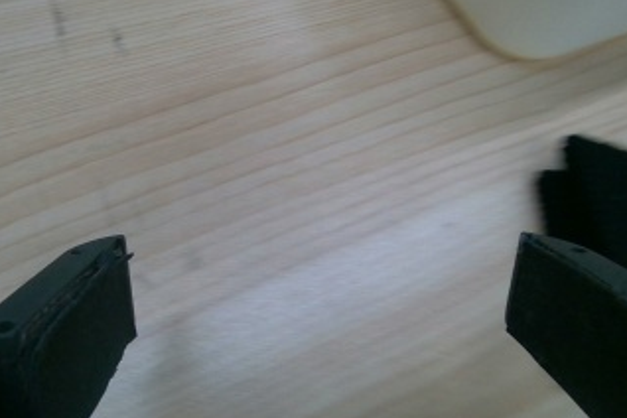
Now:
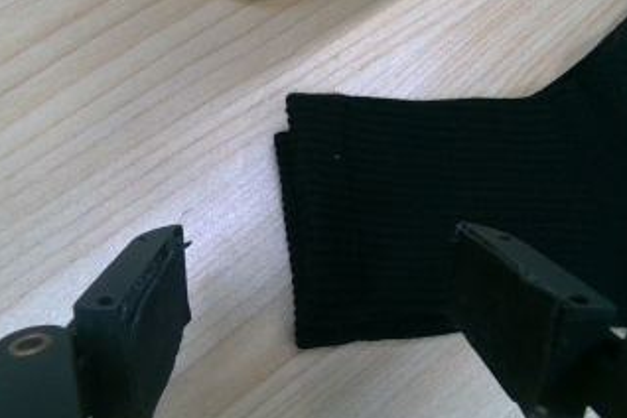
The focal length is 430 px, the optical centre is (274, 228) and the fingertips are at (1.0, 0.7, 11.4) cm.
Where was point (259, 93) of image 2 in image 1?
[519, 135]
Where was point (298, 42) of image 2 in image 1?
[554, 100]
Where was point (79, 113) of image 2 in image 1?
[351, 122]
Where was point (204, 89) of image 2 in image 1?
[467, 123]
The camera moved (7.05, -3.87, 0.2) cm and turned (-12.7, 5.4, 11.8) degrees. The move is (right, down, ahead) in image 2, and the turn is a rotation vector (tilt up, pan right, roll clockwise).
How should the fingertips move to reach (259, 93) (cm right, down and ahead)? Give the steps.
In image 1: (519, 135)
Lens distortion: small
With the camera's turn undone = (519, 135) rotated by (12.7, -5.4, -11.8) degrees = (452, -12)
Parallax in x = 452 − 259 = 193 px
Pixels from centre = 452 − 274 = 178 px
Depth = (focal length × move right − pixels from centre × move ahead) ÷ parallax = (430 × 7.05 − 178 × 0.2) ÷ 193 = (3031.5 − 35.6) ÷ 193 = 2995.9 ÷ 193 = 15.5 cm
Right of the camera = (x − centre x) × depth ÷ focal length = (259 − 274) × 15.5 ÷ 430 = -0.5 cm
Down from the camera = (y − centre y) × depth ÷ focal length = (93 − 228) × 15.5 ÷ 430 = -4.9 cm
From the fingertips = (right, down, depth) − fingertips = (-0.5, -4.9, 15.5) − (1.0, 0.7, 11.4) = (-1.5, -5.6, 4.1) cm
Between the fingers? no
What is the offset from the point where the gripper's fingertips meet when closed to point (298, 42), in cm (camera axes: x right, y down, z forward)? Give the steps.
In image 1: (554, 100)
Lens distortion: small
With the camera's turn undone = (554, 100) rotated by (12.7, -5.4, -11.8) degrees = (483, -58)
Parallax in x = 483 − 298 = 185 px
Pixels from centre = 483 − 274 = 209 px
Depth = (focal length × move right − pixels from centre × move ahead) ÷ parallax = (430 × 7.05 − 209 × 0.2) ÷ 185 = (3031.5 − 41.8) ÷ 185 = 2989.7 ÷ 185 = 16.2 cm
Right of the camera = (x − centre x) × depth ÷ focal length = (298 − 274) × 16.2 ÷ 430 = 0.9 cm
Down from the camera = (y − centre y) × depth ÷ focal length = (42 − 228) × 16.2 ÷ 430 = -7.0 cm
From the fingertips = (right, down, depth) − fingertips = (0.9, -7.0, 16.2) − (1.0, 0.7, 11.4) = (-0.1, -7.7, 4.8) cm
Between the fingers? no
